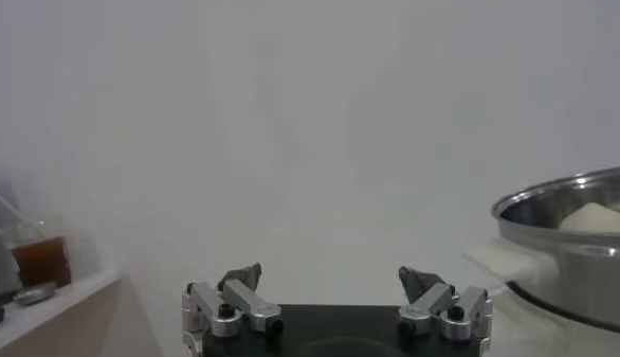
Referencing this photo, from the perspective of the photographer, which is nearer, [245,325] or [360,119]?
[245,325]

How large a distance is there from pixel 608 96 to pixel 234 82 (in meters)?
0.688

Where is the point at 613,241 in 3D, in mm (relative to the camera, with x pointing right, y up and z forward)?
(213, -44, 236)

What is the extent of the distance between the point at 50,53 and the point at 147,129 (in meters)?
0.215

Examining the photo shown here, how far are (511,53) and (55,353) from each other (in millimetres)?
1039

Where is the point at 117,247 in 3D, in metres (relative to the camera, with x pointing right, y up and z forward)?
(-0.362, -0.130, 0.658)

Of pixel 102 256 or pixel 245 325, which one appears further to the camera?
pixel 102 256

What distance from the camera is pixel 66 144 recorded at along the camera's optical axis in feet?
2.109

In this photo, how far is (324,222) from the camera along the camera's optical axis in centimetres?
65.0

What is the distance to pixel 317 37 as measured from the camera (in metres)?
0.625

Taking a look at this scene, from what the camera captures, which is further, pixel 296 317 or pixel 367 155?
pixel 367 155

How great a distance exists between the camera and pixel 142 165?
0.644 metres

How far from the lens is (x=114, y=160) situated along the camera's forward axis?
644mm

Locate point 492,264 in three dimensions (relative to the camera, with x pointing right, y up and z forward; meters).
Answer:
(0.164, -0.077, 0.306)

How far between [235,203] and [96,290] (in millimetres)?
278

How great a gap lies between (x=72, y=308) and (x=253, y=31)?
2.049ft

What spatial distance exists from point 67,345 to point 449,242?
2.525ft

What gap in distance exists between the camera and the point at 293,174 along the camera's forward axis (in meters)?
0.643

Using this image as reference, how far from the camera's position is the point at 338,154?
2.099 feet

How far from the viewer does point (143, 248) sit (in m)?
0.658

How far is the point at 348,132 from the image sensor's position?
0.637 metres
